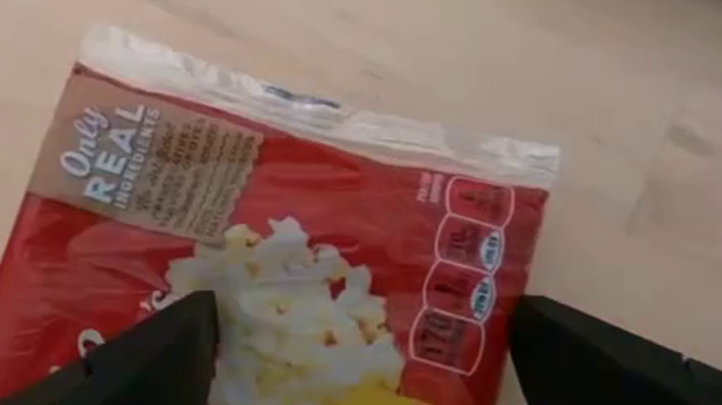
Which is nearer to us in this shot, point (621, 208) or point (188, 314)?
point (188, 314)
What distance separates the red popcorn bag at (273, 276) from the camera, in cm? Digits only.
10.2
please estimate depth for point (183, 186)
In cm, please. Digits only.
10.5
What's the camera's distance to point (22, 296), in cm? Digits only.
9.9
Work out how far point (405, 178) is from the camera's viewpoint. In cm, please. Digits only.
10.8
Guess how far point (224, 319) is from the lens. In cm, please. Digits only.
10.1
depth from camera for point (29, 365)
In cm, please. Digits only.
9.7
